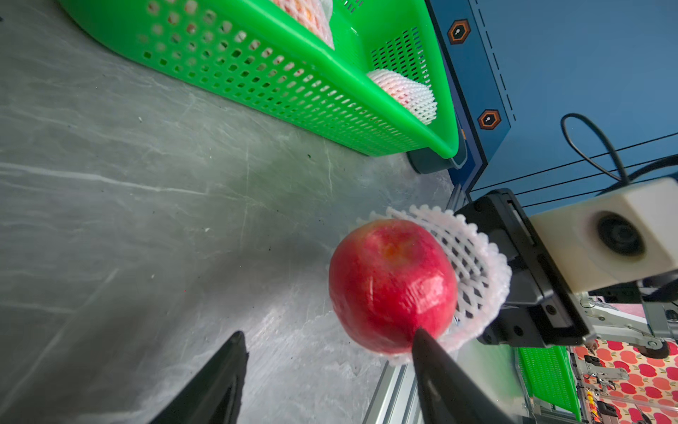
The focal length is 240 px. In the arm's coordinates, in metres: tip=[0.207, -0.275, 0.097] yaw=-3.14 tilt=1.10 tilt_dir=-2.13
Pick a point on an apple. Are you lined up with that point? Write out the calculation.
Apple: pixel (393, 286)
Going straight down, the gripper lands at: (235, 331)
Offset right in the picture ~ 0.011 m
Offset up in the picture ~ 0.019 m
Picture right, in the arm's axes = (cos(yaw), sin(yaw)) = (cos(-3.14), sin(-3.14)) = (-1.000, -0.002)
Picture up, in the arm's axes = (-sin(yaw), cos(yaw)) = (0.002, -1.000)
Move = offset right * picture right + offset up * picture up = 0.011 * (-1.000, -0.002) + 0.019 * (0.002, -1.000) = (-0.011, -0.019) m
Goal = tip + move = (0.207, -0.275) + (-0.011, -0.019) = (0.196, -0.294) m
Distance to move = sqrt((-0.011)**2 + (-0.019)**2) = 0.022 m
Lined up (within 0.02 m)? 0.022 >= 0.02, so no
